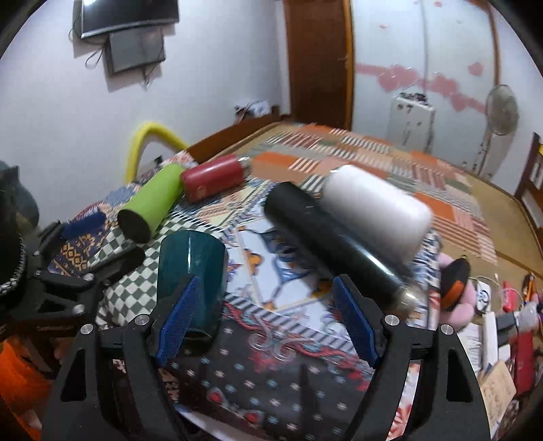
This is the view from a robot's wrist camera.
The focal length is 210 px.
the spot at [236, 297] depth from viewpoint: 21.0 centimetres.
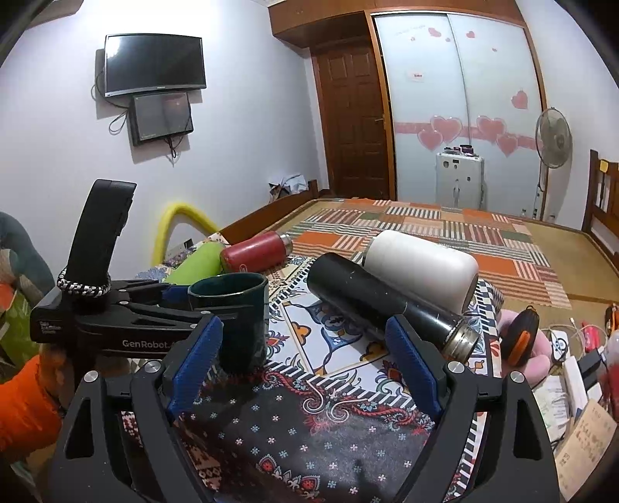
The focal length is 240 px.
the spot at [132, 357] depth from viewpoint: 9.8 centimetres.
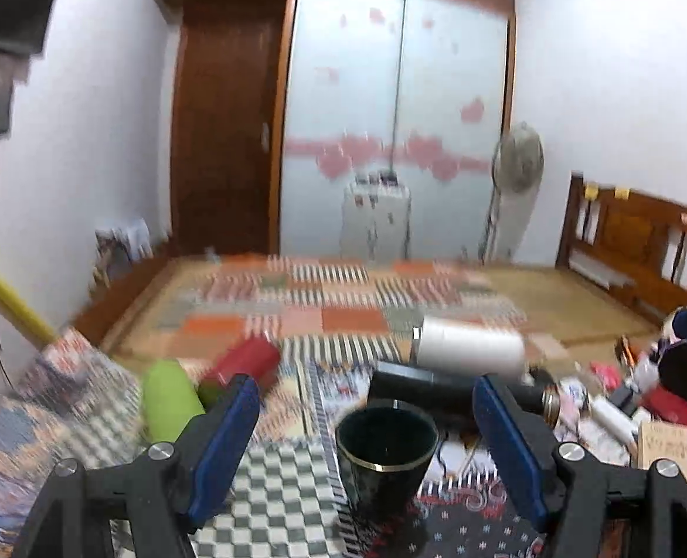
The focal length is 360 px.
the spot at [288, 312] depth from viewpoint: 103.3 centimetres.
